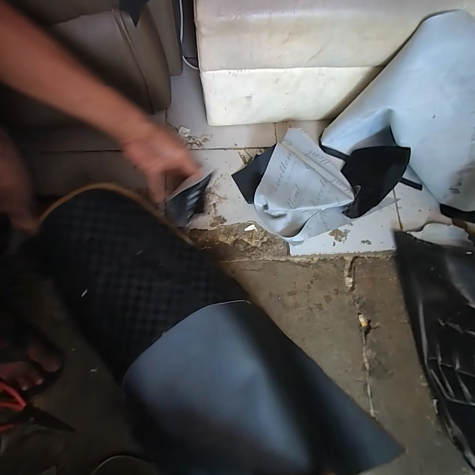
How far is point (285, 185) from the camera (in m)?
0.583
